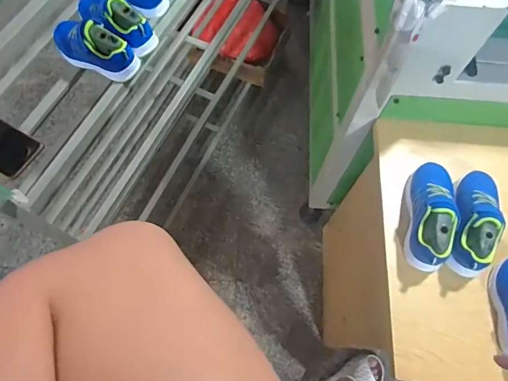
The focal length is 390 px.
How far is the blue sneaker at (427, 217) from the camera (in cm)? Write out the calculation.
Opposite edges: (431, 162), (431, 272)
Real span across the view ≈ 19.0 cm
Span in pixels = 272 - 162 = 110 px
Depth = focal length · real span / span in pixels = 390 · 19.0 / 110 = 67.4 cm
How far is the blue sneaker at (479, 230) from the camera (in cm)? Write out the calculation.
Opposite edges: (482, 171), (469, 278)
Real span across the view ≈ 18.3 cm
Span in pixels = √((482 - 469)² + (278 - 171)²) = 108 px
Depth = focal length · real span / span in pixels = 390 · 18.3 / 108 = 66.1 cm
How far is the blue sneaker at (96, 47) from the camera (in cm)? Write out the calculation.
Opposite edges: (55, 28), (137, 72)
Real span across the view ≈ 16.5 cm
Span in pixels = √((137 - 55)² + (72 - 28)²) = 93 px
Depth = focal length · real span / span in pixels = 390 · 16.5 / 93 = 69.2 cm
